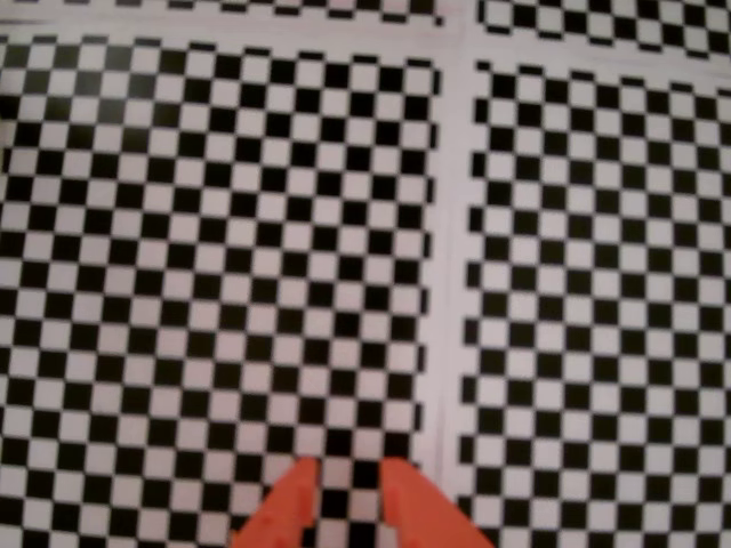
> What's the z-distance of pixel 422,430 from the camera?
about 9.5 cm
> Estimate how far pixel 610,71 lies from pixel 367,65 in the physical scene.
about 6.3 cm
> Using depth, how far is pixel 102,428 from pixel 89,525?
about 2.3 cm
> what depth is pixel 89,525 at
about 9.1 cm
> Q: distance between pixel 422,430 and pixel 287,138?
about 7.8 cm
